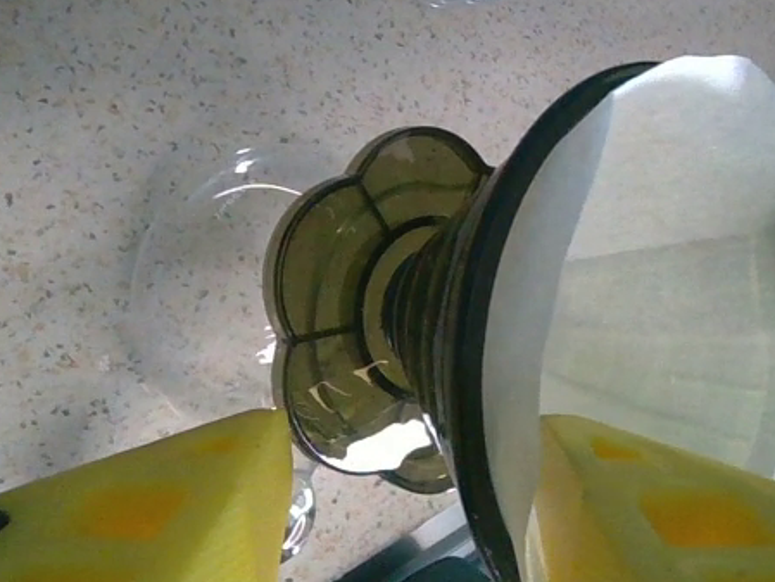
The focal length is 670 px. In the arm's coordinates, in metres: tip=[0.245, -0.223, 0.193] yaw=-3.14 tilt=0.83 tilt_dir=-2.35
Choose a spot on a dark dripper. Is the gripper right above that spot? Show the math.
Dark dripper: pixel (368, 306)
Where the gripper would land: (106, 329)
Error right in the picture ≈ 0.036 m
Error up in the picture ≈ 0.014 m
Picture right, in the arm's axes = (cos(yaw), sin(yaw)) = (cos(-3.14), sin(-3.14)) = (-1.000, -0.002)
Picture up, in the arm's axes = (-sin(yaw), cos(yaw)) = (0.002, -1.000)
Move = error right * picture right + error up * picture up = 0.036 * (-1.000, -0.002) + 0.014 * (0.002, -1.000) = (-0.036, -0.014) m
Goal = tip + move = (0.245, -0.223) + (-0.036, -0.014) = (0.209, -0.237) m
Distance to move = sqrt((-0.036)^2 + (-0.014)^2) = 0.039 m
Lined up (within 0.02 m)? 0.039 >= 0.02, so no
